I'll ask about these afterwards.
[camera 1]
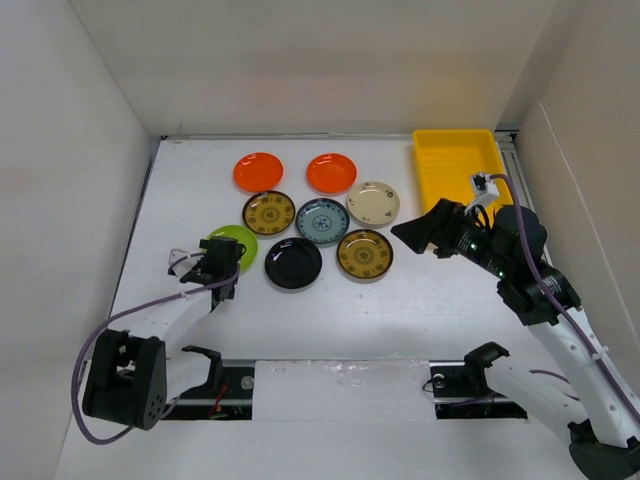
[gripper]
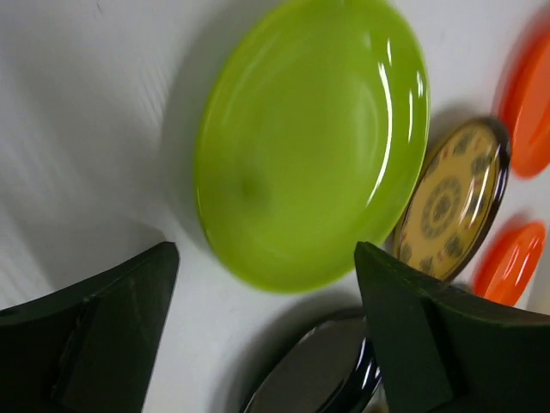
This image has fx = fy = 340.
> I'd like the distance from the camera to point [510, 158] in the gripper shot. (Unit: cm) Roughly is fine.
30 cm
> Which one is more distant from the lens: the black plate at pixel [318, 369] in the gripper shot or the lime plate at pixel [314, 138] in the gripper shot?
The black plate
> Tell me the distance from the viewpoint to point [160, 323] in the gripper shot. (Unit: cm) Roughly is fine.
13 cm
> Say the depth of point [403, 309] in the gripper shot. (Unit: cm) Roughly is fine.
9 cm
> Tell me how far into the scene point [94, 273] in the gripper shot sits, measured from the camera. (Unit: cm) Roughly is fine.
14 cm
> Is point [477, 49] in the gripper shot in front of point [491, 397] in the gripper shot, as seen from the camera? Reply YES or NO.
NO
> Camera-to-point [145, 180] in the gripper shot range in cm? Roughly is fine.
13 cm
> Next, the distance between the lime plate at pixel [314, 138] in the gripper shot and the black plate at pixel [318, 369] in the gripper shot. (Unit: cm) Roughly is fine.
18 cm
